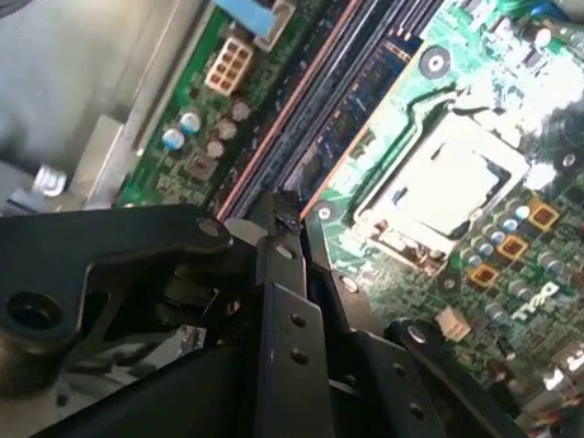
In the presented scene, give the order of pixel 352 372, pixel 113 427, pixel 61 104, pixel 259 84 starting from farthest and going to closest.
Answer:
pixel 61 104 → pixel 259 84 → pixel 352 372 → pixel 113 427

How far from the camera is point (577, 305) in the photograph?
26.1 cm

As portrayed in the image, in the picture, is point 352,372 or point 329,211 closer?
point 352,372

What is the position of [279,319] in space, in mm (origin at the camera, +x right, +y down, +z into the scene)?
(-2, 18, 90)

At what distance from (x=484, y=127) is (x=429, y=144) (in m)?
0.023

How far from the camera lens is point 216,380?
0.078 meters

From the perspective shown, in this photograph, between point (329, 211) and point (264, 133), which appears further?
point (329, 211)

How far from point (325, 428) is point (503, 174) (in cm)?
17.7

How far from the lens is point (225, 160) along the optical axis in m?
0.203

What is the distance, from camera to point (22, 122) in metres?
0.214

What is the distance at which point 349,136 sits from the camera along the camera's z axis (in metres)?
0.199

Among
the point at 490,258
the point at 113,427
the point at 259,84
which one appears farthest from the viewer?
the point at 490,258

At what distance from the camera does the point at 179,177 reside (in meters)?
0.213

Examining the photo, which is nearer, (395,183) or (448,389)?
(448,389)

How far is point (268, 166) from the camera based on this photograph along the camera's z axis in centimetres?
20.2

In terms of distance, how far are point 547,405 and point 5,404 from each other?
10.15 inches

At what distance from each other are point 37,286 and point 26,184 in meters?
0.164

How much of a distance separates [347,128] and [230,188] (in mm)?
52

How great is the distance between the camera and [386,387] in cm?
8.5

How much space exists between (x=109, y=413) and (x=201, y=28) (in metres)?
0.165

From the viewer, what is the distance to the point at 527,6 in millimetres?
191

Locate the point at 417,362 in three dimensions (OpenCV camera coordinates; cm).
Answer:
(2.7, 3.1, 10.8)

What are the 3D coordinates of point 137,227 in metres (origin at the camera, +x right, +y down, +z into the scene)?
(-0.030, 0.002, 0.097)
